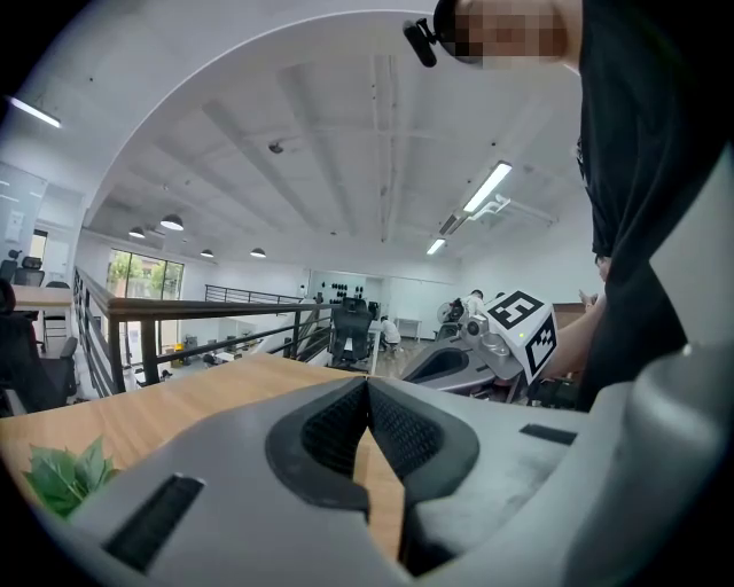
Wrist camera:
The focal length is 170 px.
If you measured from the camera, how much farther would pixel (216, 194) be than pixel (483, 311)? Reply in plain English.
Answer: Measured from the camera, pixel (216, 194) sits behind pixel (483, 311) by 11 feet.
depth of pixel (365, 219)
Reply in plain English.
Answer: Pixel (365, 219) has a depth from the camera of 15 feet.
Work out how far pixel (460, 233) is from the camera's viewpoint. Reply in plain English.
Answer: The distance between the lens and pixel (460, 233) is 14 feet.
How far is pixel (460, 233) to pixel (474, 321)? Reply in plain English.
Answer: Pixel (474, 321) lies at a distance from pixel (460, 233) of about 16 feet.
